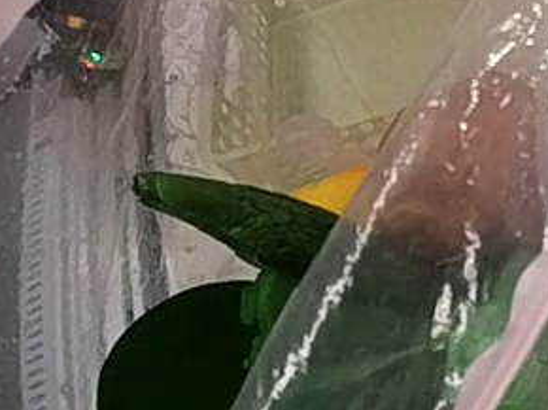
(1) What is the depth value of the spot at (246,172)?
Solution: approx. 38.4 cm
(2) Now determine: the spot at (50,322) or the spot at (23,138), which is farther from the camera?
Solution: the spot at (23,138)
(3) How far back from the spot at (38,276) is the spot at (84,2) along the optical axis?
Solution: approx. 17.4 cm
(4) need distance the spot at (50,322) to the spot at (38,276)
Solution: approx. 5.0 cm
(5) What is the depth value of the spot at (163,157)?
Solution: approx. 52.1 cm
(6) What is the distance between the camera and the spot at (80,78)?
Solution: approx. 63.8 cm
